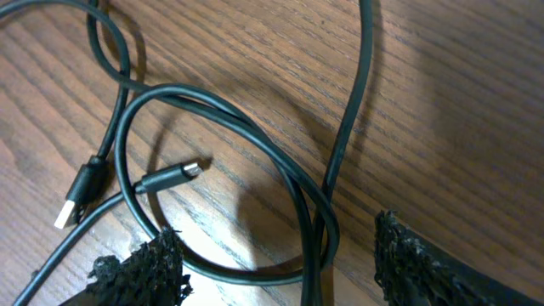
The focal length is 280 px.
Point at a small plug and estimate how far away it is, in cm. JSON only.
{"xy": [86, 190], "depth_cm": 13.0}
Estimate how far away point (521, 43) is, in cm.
12.2
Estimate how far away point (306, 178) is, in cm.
10.5
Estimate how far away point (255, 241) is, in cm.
12.7
